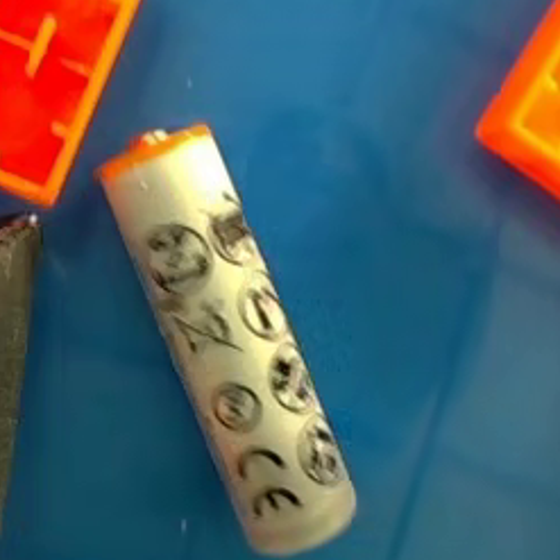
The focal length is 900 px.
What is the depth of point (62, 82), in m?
0.105
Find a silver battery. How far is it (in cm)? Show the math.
Position in the image: (230, 338)
Edge pixels: (146, 132), (314, 548)
Apparent span = sqrt((314 - 146)^2 + (548 - 132)^2) = 449 px
Physical span: about 5.2 cm
Distance = focal length * physical span / apparent span = 900 * 5.2 / 449 = 10.4 cm
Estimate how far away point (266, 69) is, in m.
0.119
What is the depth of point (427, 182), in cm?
12.3
